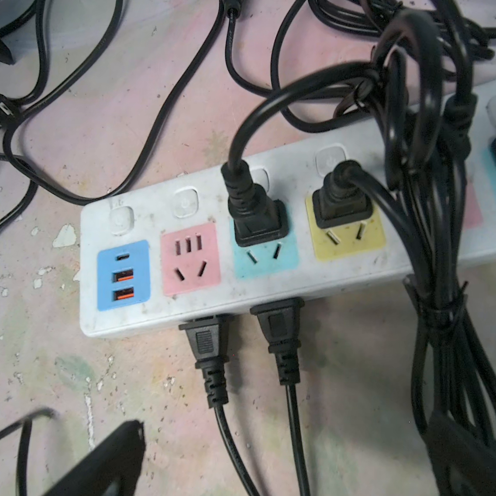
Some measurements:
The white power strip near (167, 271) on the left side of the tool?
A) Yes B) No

A) Yes

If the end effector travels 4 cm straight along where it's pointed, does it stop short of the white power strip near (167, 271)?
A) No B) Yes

B) Yes

